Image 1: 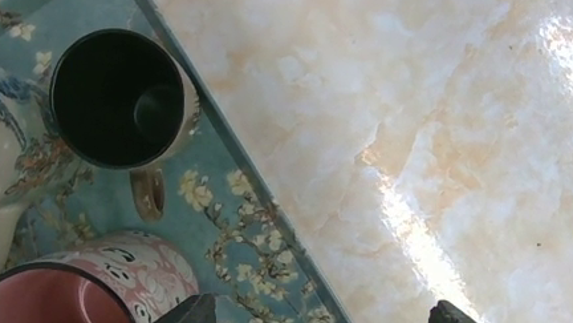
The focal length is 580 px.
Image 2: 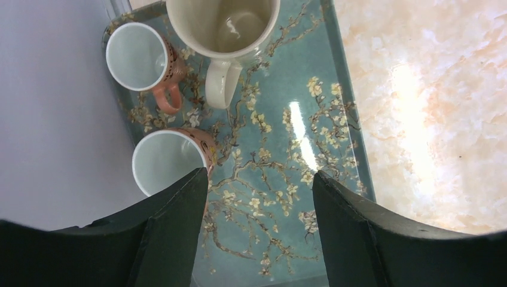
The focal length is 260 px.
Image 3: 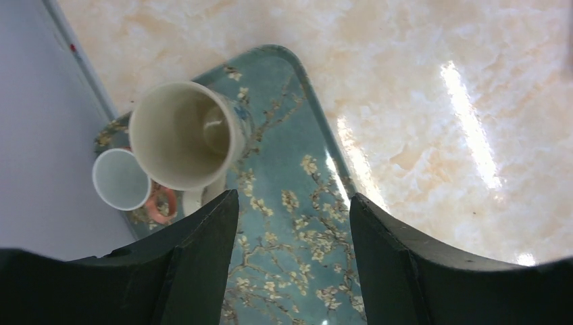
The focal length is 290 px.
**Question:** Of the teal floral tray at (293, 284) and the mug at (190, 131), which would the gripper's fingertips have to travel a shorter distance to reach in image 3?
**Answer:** the mug

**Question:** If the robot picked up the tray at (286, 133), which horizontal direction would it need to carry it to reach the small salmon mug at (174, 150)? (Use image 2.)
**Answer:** left

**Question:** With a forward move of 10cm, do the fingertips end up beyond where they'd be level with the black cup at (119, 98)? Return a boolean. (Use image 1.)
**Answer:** false

